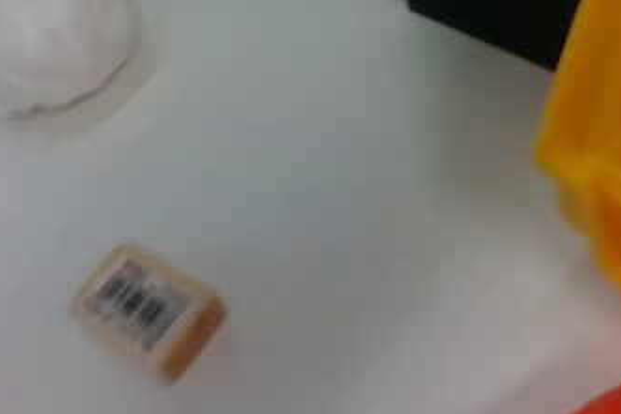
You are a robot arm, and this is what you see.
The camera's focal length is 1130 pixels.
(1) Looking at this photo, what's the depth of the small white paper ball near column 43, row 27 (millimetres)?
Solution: It's roughly 306 mm from the lens.
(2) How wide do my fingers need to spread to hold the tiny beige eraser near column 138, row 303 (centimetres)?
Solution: Roughly 2.4 cm.
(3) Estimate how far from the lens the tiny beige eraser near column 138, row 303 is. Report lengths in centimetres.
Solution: 28.3 cm or so.
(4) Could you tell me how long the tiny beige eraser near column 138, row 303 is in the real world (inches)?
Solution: 1.4 in or so.
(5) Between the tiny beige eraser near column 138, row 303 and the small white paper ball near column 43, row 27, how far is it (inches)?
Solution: approx 3.2 in
